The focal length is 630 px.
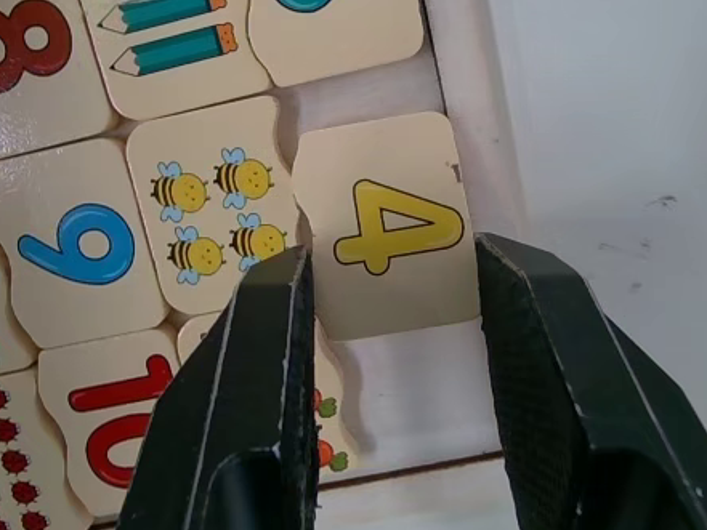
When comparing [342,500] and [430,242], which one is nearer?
[430,242]

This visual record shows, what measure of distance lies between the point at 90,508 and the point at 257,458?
86mm

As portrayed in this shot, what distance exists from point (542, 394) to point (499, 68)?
2.29 inches

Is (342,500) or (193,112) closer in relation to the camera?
(193,112)

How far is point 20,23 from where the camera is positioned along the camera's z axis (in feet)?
0.341

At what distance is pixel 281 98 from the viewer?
10.8 centimetres

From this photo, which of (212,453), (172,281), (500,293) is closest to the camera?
(212,453)

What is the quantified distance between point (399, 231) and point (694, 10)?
2.42 inches

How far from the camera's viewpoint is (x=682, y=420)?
0.213ft

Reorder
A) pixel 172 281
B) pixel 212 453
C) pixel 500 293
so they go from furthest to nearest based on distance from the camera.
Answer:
1. pixel 172 281
2. pixel 500 293
3. pixel 212 453

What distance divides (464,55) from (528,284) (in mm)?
45

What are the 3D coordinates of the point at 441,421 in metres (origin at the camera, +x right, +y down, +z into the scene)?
(0.017, 0.030, 0.124)

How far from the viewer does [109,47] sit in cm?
10.5

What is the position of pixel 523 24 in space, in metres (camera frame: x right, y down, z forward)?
(0.028, -0.040, 0.104)

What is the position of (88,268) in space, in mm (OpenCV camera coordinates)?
(-49, 1, 115)

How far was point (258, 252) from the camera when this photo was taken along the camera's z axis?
0.114 meters

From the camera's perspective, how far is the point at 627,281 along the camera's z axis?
116mm

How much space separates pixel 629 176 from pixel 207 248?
0.249 feet

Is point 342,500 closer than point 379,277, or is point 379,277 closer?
point 379,277

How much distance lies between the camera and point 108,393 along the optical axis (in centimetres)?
12.2

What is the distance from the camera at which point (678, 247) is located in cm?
11.5

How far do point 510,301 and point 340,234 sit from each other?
0.030 meters

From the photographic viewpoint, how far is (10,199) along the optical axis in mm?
112
